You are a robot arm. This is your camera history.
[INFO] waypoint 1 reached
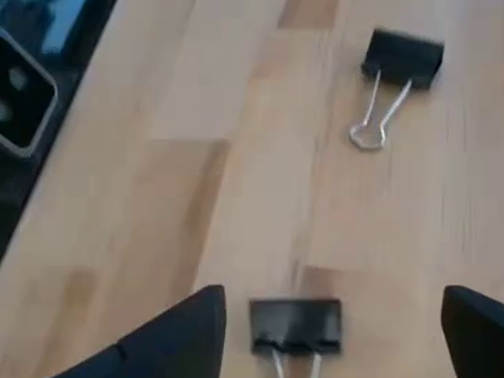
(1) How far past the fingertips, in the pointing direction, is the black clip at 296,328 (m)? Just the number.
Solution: 0.046
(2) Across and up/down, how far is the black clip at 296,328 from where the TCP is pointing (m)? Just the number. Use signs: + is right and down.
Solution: [-0.011, +0.038]
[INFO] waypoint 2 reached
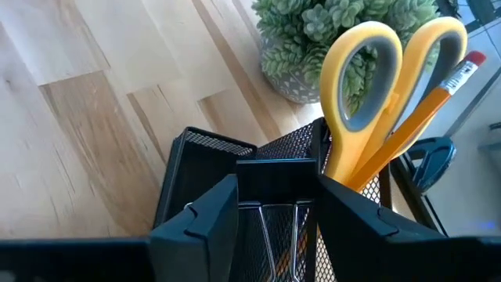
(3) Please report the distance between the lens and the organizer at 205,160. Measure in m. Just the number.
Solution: 0.193
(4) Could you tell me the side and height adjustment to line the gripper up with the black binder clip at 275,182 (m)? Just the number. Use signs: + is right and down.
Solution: [-0.002, -0.004]
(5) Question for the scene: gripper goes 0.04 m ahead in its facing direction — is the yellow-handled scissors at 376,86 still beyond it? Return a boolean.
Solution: false
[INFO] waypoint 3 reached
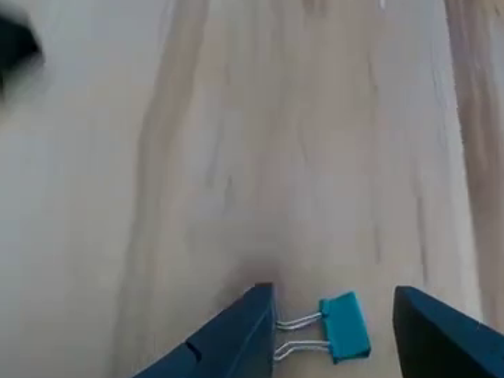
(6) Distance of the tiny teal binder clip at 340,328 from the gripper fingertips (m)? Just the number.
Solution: 0.006
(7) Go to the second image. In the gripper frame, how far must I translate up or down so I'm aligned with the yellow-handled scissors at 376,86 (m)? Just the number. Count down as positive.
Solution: -0.038
